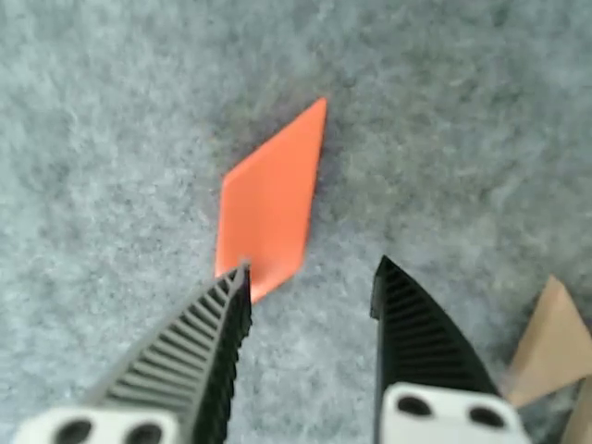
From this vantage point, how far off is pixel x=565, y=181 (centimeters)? Looks like 12 centimeters.
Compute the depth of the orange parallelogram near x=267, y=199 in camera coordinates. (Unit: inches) Depth: 5 inches.
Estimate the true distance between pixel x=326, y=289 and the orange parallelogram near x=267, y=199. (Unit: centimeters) The distance is about 4 centimeters.
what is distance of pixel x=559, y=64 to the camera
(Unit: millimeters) 106 millimeters, roughly.
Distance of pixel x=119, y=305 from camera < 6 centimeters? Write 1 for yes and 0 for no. 0
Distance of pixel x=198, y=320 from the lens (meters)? The camera is 0.10 meters from pixel x=198, y=320.
